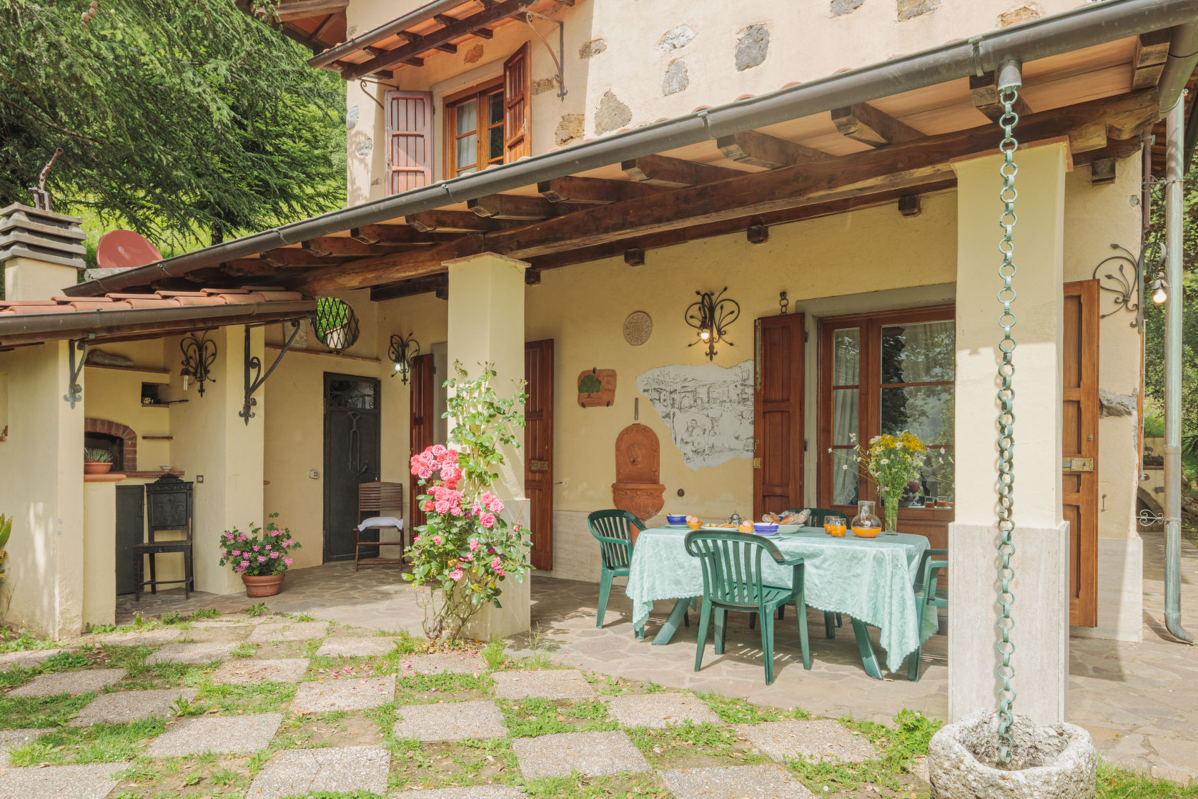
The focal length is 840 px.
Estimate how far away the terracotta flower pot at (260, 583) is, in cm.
658.2
